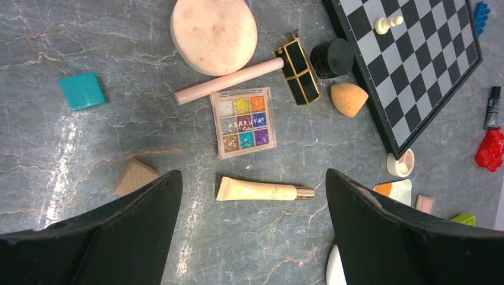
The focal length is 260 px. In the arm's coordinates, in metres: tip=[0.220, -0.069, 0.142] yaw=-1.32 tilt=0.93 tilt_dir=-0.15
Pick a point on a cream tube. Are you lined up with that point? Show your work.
Cream tube: at (236, 189)
Spot straight below the gripper: (194, 155)
Offset right in the image: about 0.044 m
Offset up in the image: about -0.039 m
Image right, in the arm's axes = (cos(yaw), sin(yaw)) = (cos(-1.32), sin(-1.32)) = (0.248, -0.969)
Image up, in the arm's axes = (-sin(yaw), cos(yaw)) = (0.969, 0.248)
Move = offset right * image right + offset up * image up = 0.044 * (0.248, -0.969) + (-0.039) * (0.969, 0.248) = (-0.027, -0.052) m
Goal = tip + move = (0.220, -0.069) + (-0.027, -0.052) = (0.193, -0.121) m
Distance to move = sqrt((-0.027)^2 + (-0.052)^2) = 0.059 m
Lined up (within 0.02 m)? 0.059 >= 0.02, so no
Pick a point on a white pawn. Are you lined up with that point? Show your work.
White pawn: at (384, 24)
Spot straight below the gripper: (194, 155)
Offset right in the image: about 0.249 m
Offset up in the image: about 0.169 m
Image right, in the arm's axes = (cos(yaw), sin(yaw)) = (cos(-1.32), sin(-1.32)) = (0.248, -0.969)
Image up, in the arm's axes = (-sin(yaw), cos(yaw)) = (0.969, 0.248)
Move = offset right * image right + offset up * image up = 0.249 * (0.248, -0.969) + 0.169 * (0.969, 0.248) = (0.226, -0.199) m
Goal = tip + move = (0.220, -0.069) + (0.226, -0.199) = (0.446, -0.268) m
Distance to move = sqrt(0.226^2 + (-0.199)^2) = 0.301 m
Lined up (within 0.02 m)? 0.301 >= 0.02, so no
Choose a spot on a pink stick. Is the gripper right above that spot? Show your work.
Pink stick: at (195, 92)
Spot straight below the gripper: (194, 155)
Offset right in the image: about -0.001 m
Offset up in the image: about 0.064 m
Image right, in the arm's axes = (cos(yaw), sin(yaw)) = (cos(-1.32), sin(-1.32)) = (0.248, -0.969)
Image up, in the arm's axes = (-sin(yaw), cos(yaw)) = (0.969, 0.248)
Move = offset right * image right + offset up * image up = -0.001 * (0.248, -0.969) + 0.064 * (0.969, 0.248) = (0.062, 0.017) m
Goal = tip + move = (0.220, -0.069) + (0.062, 0.017) = (0.282, -0.052) m
Distance to move = sqrt(0.062^2 + 0.017^2) = 0.064 m
Lined up (within 0.02 m)? 0.064 >= 0.02, so no
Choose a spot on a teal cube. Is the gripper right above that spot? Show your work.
Teal cube: at (79, 85)
Spot straight below the gripper: (194, 155)
Offset right in the image: about -0.096 m
Offset up in the image: about 0.062 m
Image right, in the arm's axes = (cos(yaw), sin(yaw)) = (cos(-1.32), sin(-1.32)) = (0.248, -0.969)
Image up, in the arm's axes = (-sin(yaw), cos(yaw)) = (0.969, 0.248)
Move = offset right * image right + offset up * image up = -0.096 * (0.248, -0.969) + 0.062 * (0.969, 0.248) = (0.036, 0.108) m
Goal = tip + move = (0.220, -0.069) + (0.036, 0.108) = (0.256, 0.039) m
Distance to move = sqrt(0.036^2 + 0.108^2) = 0.114 m
Lined up (within 0.02 m)? 0.114 >= 0.02, so no
